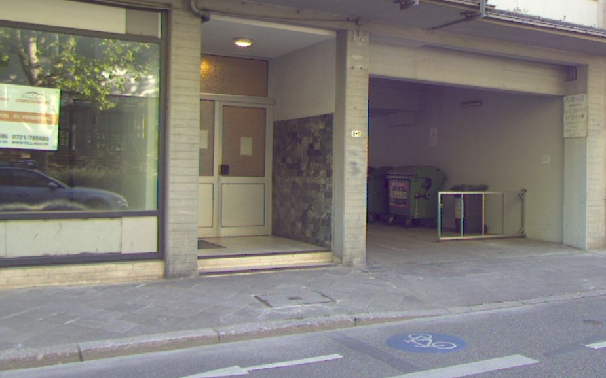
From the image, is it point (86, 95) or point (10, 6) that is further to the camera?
point (86, 95)

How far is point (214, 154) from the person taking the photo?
36.5 feet

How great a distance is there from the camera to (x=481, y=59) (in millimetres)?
11276

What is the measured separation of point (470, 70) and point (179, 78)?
5404 mm

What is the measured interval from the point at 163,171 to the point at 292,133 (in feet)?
11.7

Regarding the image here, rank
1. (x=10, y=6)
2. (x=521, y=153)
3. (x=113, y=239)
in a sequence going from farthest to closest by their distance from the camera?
(x=521, y=153)
(x=113, y=239)
(x=10, y=6)

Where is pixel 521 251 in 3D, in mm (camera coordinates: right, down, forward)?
(3799, 1043, 10995)

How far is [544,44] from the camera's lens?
1124 centimetres

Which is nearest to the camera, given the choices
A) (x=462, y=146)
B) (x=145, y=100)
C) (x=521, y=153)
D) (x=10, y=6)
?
(x=10, y=6)

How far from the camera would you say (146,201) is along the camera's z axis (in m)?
8.87

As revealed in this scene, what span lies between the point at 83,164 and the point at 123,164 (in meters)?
4.43

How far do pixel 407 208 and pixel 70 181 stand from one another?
8122mm

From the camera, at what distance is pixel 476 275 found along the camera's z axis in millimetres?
8940

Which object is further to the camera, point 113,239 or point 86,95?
point 86,95

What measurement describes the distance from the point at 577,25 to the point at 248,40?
5.36 metres

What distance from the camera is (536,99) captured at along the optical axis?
13.0 m

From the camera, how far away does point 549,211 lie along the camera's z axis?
12711 mm

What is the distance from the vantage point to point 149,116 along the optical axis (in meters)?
8.83

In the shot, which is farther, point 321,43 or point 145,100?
point 321,43

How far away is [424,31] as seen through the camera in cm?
1002

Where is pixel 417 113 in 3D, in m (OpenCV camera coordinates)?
(2.99, -1.90, 16.58)

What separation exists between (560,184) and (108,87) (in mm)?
8577

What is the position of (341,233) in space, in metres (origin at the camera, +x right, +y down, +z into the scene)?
(0.58, 0.63, 9.49)
